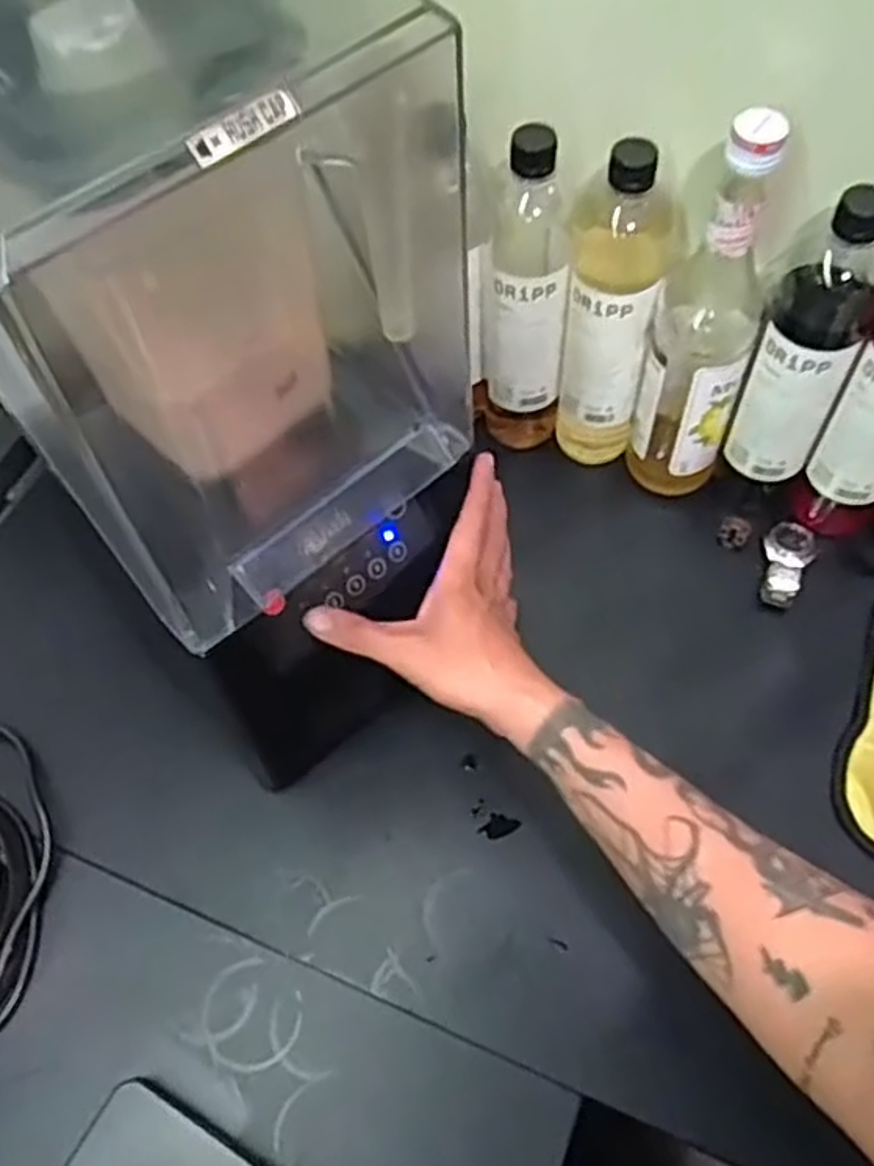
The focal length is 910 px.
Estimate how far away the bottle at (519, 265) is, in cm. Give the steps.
Edge pixels: (544, 123), (509, 448)
True size ≈ 25.5 cm
Size in pixels = √((544 − 509)² + (448 − 123)²) = 327 px
Distance = focal length × true size ÷ size in pixels = 910 × 25.5 ÷ 327 = 71.0 cm
